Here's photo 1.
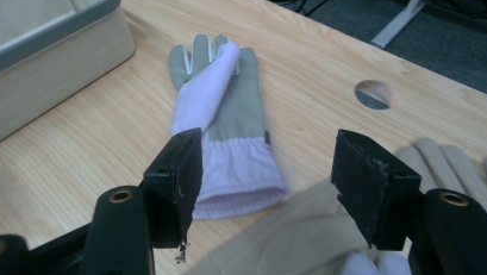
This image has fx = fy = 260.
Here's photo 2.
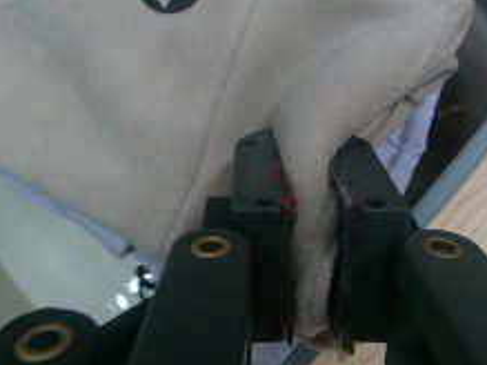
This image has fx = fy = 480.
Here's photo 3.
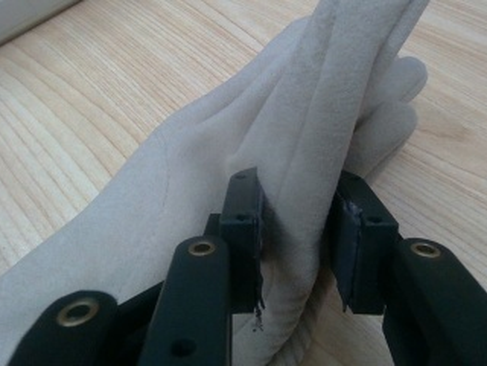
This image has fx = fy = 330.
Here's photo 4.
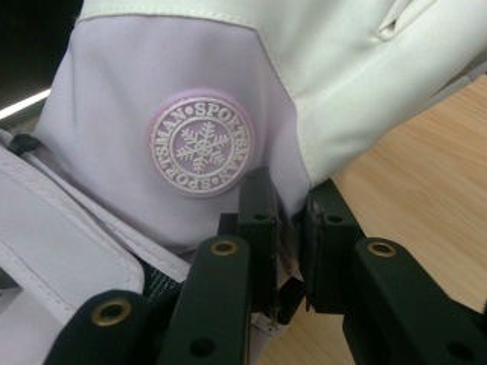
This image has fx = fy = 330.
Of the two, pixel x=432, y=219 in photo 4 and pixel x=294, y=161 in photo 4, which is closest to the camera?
Pixel x=294, y=161 in photo 4.
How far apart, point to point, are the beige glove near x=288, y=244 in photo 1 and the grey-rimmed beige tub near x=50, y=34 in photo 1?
I get 31.0 cm.
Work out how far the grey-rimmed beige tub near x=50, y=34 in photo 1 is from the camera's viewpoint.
26.2 cm from the camera.
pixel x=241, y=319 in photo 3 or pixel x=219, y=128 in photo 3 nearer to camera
Pixel x=241, y=319 in photo 3, by the look of it.
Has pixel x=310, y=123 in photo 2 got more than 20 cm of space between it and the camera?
No.
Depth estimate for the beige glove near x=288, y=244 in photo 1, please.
The camera is 21.6 cm from the beige glove near x=288, y=244 in photo 1.
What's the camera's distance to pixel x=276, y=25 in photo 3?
Looks like 18.2 cm.
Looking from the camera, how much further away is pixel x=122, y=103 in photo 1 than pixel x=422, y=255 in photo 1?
Pixel x=122, y=103 in photo 1 is 25.3 cm farther back.
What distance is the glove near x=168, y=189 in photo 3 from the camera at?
About 11.9 cm from the camera.
